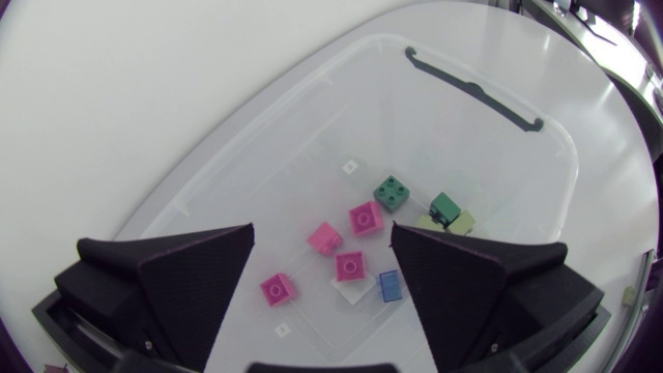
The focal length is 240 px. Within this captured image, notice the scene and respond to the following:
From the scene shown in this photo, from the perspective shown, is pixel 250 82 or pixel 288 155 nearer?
pixel 288 155

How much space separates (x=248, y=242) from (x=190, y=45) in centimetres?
37.4

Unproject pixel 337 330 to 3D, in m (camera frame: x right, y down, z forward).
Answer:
(0.018, 0.183, 0.222)

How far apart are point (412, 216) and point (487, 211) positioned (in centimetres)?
10.2

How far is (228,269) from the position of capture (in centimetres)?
7.9

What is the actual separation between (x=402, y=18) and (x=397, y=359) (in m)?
0.68

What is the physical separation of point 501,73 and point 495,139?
0.18m

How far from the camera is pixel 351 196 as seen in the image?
29.8cm

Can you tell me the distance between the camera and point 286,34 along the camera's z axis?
418mm

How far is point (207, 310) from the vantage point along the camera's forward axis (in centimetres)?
6.3

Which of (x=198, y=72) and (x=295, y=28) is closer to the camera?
(x=198, y=72)

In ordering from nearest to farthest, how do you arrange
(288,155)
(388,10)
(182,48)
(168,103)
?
(288,155), (182,48), (168,103), (388,10)

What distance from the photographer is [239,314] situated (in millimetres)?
255

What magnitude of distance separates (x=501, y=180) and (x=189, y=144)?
551mm

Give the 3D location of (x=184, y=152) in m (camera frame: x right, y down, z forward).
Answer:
(-0.286, -0.034, 0.432)

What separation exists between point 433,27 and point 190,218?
597mm

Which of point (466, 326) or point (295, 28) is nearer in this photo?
point (466, 326)

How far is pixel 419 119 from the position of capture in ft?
1.08

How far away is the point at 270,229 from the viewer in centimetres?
30.5

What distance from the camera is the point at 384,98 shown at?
0.693 feet

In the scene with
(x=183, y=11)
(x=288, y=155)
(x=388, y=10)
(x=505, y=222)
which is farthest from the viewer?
(x=388, y=10)

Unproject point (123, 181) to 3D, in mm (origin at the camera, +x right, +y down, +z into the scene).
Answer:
(-406, 26, 355)

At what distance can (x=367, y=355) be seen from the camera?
0.20 meters
